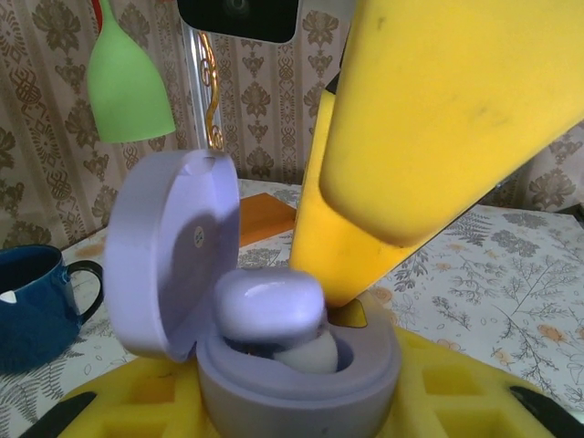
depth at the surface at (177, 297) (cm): 8
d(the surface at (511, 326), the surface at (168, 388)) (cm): 38
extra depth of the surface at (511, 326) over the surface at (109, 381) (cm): 28
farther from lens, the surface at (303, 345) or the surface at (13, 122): surface at (13, 122)
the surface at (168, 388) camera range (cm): 7
